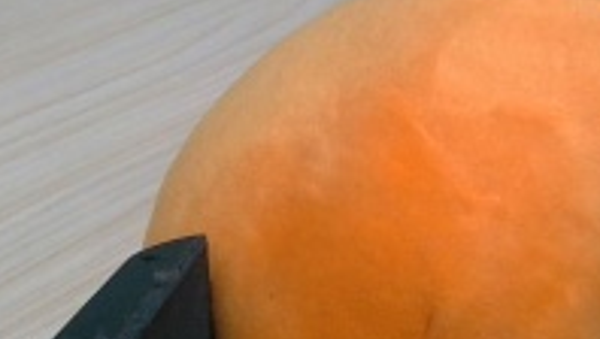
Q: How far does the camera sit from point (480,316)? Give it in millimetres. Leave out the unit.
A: 82
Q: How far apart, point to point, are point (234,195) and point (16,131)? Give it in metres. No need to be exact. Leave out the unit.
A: 0.19
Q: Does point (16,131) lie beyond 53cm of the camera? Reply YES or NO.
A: NO
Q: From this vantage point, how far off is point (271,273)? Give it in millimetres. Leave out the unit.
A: 94
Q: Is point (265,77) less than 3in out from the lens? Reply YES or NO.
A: NO
